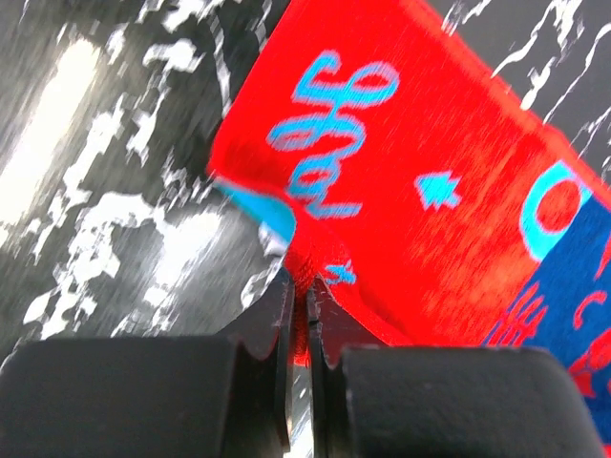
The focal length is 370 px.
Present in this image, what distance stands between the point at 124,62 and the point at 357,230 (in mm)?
150

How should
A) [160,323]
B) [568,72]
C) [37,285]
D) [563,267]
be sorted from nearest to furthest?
[37,285]
[160,323]
[568,72]
[563,267]

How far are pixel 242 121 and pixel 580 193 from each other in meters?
0.266

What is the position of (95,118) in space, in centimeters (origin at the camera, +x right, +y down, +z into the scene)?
(-9.5, -5.1, 16.6)

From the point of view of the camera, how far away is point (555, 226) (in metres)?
0.289

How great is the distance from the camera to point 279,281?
0.410 ft

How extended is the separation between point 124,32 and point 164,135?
4.5cm

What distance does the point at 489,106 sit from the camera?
230mm

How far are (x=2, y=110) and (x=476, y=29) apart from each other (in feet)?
0.785

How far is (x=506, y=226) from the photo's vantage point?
271 millimetres

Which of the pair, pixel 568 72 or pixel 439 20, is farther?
pixel 568 72

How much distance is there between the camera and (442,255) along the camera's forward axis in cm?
26.1

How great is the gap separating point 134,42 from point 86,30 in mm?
18

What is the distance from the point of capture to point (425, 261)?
0.258 meters

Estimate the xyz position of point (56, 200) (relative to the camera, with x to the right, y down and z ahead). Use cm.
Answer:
(-11.7, -1.5, 17.3)

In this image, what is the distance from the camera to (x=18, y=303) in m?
0.184

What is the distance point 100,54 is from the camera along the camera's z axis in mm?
157

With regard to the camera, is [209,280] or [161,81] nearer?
[161,81]

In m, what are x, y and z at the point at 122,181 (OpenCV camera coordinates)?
(-0.089, -0.025, 0.179)

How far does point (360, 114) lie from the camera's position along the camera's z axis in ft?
0.666

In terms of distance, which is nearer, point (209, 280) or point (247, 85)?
point (247, 85)

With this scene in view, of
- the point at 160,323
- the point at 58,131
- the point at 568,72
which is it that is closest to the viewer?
the point at 58,131

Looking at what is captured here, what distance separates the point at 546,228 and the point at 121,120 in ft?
0.982
